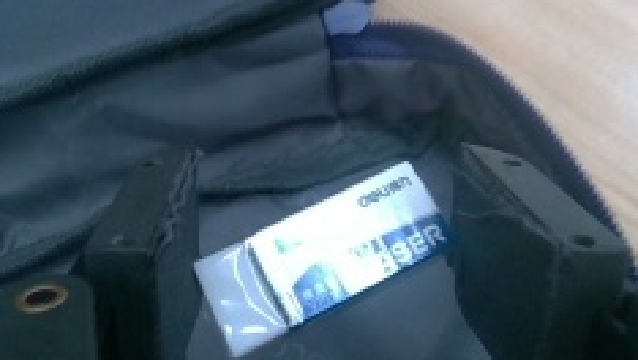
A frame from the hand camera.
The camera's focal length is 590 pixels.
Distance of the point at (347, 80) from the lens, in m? 0.168 metres
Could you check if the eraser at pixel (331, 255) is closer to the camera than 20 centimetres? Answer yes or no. Yes
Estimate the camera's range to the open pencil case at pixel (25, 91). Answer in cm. 14.2 centimetres
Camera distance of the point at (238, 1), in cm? 15.6 centimetres
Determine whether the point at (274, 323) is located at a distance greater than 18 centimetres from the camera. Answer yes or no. No
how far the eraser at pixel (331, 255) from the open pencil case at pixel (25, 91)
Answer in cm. 9.6 centimetres
